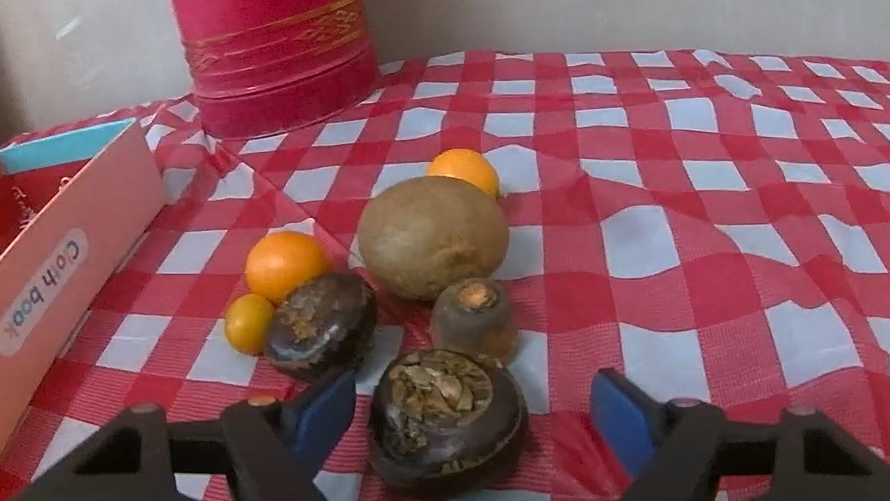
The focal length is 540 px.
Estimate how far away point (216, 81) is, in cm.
33.9
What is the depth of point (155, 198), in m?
0.286
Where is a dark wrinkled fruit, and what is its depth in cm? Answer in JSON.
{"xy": [322, 329], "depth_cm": 17.0}
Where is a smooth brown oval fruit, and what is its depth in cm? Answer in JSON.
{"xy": [430, 232], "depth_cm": 18.5}
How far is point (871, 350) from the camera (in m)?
0.153
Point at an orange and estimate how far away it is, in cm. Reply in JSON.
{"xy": [282, 261], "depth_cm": 19.8}
